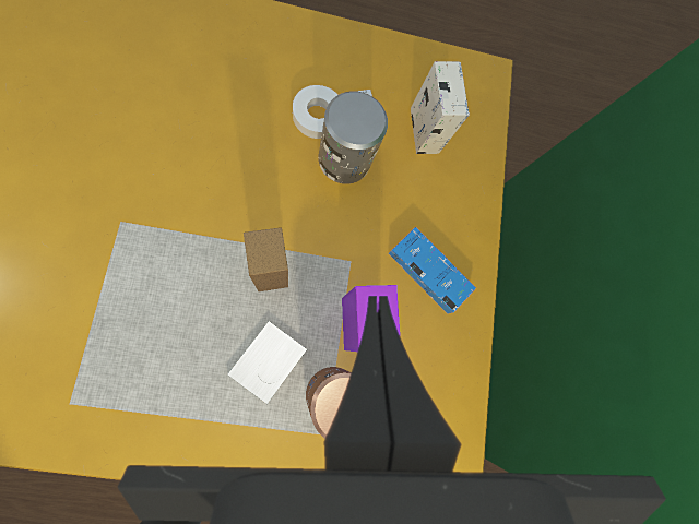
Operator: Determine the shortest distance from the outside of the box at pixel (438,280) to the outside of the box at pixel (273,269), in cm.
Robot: approx. 14.0 cm
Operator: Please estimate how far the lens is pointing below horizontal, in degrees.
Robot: approx. 76 deg
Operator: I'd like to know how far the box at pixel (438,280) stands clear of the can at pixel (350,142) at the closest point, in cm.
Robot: approx. 10.0 cm
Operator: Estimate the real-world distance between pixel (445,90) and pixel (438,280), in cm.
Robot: approx. 23.6 cm
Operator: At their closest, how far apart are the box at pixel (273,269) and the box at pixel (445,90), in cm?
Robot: approx. 24.2 cm
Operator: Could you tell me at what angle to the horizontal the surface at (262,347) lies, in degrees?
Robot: approx. 0 deg
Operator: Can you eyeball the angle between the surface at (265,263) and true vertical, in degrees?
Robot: approx. 90 deg
